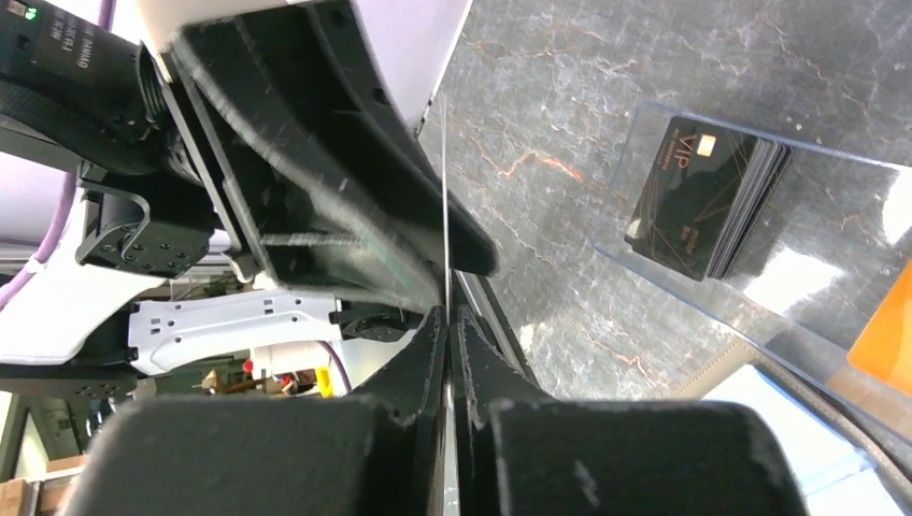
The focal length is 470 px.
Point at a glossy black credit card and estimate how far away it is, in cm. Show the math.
Location: (716, 166)
Endpoints: (674, 270), (732, 130)
Apparent span = √((732 - 674)² + (270 - 130)²) = 152 px
True span ≈ 8.4 cm
Depth = focal length · true span / apparent span = 470 · 8.4 / 152 = 26.0 cm
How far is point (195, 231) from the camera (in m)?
0.27
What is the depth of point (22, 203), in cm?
60.6
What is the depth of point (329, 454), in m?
0.03
